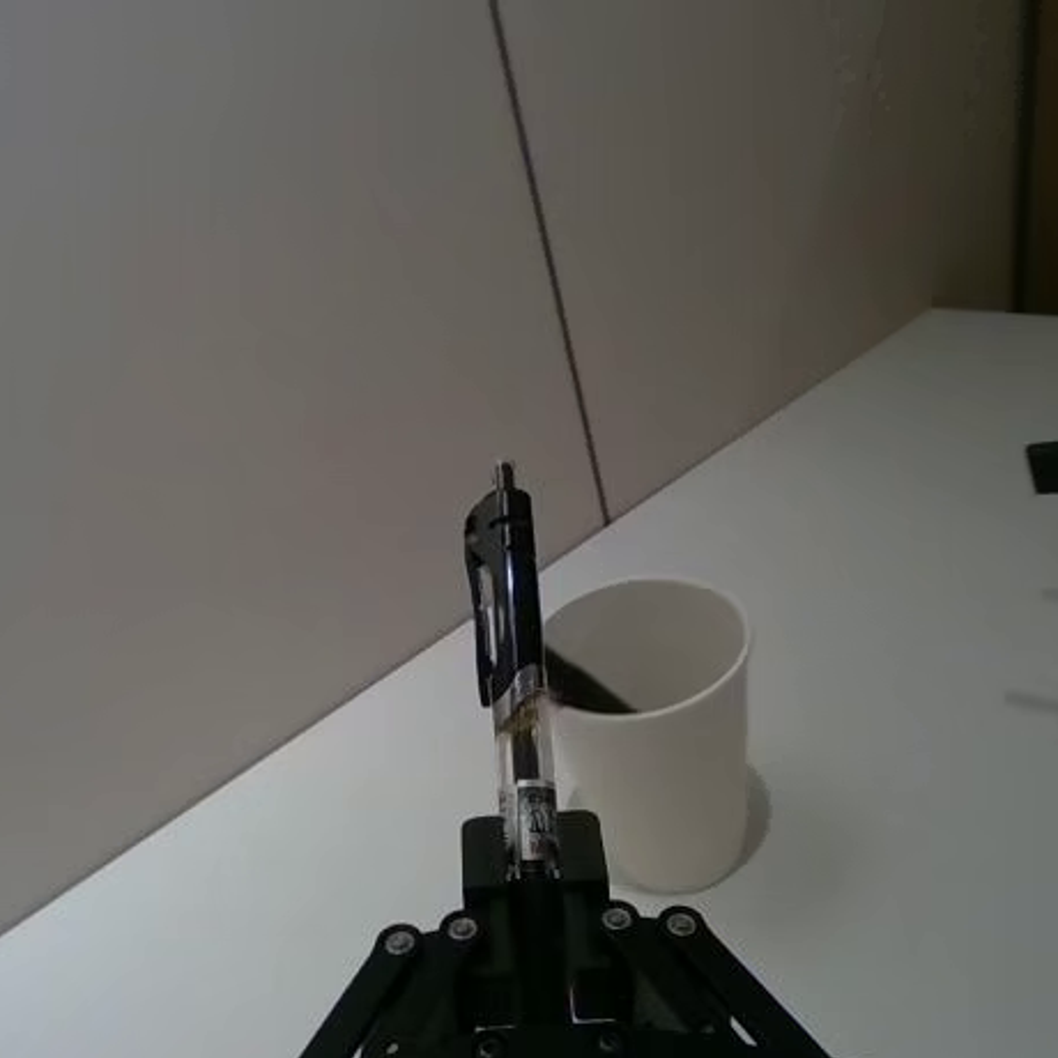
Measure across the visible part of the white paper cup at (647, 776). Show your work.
Physical size ≈ 12.6 cm
Opposite edges: (647, 580), (647, 888)
Size in pixels = 888 - 580 = 308 px
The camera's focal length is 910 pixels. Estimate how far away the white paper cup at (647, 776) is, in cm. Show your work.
Distance from the camera = focal length * physical size / size in pixels = 910 * 12.6 / 308 = 37.2 cm
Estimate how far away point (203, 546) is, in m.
0.47
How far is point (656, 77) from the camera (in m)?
0.56
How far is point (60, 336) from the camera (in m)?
0.40
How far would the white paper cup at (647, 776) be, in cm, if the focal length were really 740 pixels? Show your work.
Distance from the camera = focal length * physical size / size in pixels = 740 * 12.6 / 308 = 30.3 cm
